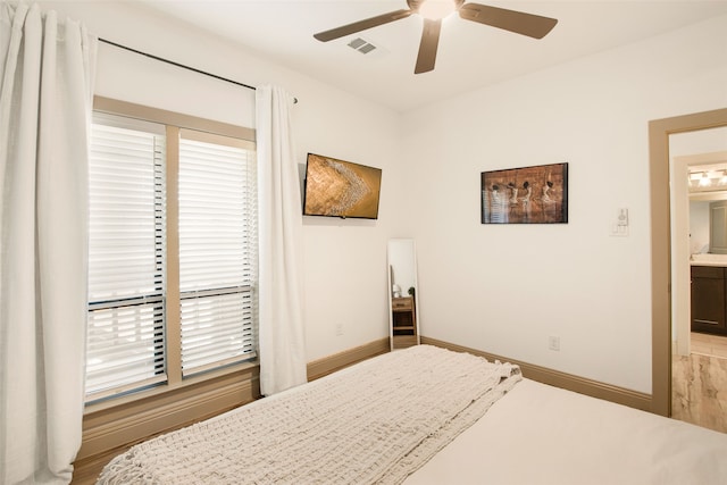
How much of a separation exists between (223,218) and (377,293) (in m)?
1.89

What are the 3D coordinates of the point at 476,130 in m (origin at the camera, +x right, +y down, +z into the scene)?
(1.12, -1.11, 3.38)

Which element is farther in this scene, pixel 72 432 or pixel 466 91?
pixel 466 91

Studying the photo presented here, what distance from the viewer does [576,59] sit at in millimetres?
2773

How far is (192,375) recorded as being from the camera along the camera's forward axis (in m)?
2.44

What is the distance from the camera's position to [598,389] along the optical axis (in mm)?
2689

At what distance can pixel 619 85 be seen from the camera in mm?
2584

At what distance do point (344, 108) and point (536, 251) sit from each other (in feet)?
7.41

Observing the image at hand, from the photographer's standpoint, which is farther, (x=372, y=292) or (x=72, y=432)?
(x=372, y=292)

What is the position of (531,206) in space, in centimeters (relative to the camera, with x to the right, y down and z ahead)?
(149, -32, 304)

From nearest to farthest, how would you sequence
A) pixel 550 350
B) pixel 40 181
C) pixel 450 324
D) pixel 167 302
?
pixel 40 181 → pixel 167 302 → pixel 550 350 → pixel 450 324

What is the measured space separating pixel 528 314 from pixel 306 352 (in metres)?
2.03

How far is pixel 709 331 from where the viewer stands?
14.8ft

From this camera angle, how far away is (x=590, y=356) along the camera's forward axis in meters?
2.75

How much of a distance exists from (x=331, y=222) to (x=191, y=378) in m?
1.72

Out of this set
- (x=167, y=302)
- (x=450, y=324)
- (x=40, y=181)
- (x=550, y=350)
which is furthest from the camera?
(x=450, y=324)

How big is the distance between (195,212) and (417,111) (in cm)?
263

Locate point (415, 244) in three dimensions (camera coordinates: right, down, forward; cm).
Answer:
(59, 3, 389)

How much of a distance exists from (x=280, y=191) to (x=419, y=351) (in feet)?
5.18

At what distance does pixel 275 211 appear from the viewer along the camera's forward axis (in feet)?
8.82

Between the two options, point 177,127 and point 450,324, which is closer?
point 177,127

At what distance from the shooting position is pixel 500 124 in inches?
127

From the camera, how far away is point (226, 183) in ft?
8.52
